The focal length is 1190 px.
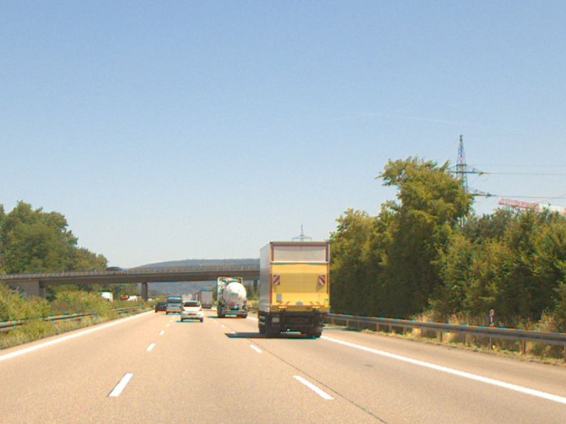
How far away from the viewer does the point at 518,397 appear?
19.7 m

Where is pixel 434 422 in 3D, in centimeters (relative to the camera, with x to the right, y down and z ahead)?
(193, 257, 1526)

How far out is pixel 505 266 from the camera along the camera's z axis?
49129 mm

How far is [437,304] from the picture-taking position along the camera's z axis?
61464mm

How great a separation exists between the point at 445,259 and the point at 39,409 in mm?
49196

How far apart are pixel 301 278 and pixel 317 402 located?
105 feet

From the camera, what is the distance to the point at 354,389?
67.3 feet

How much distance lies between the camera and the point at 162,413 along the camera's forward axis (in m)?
16.0

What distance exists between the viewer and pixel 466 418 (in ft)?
52.1

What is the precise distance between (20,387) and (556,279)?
2768cm

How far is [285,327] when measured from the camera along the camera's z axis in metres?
52.0

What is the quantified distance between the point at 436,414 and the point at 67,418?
512 centimetres

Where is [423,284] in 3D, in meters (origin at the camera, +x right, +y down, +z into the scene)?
(7.69, 3.82, 65.95)

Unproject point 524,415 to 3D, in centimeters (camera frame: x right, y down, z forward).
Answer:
(331, 267, 1647)

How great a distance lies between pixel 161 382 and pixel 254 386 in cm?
194

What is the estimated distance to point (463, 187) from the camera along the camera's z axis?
222 feet

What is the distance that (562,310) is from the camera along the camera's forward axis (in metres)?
40.5
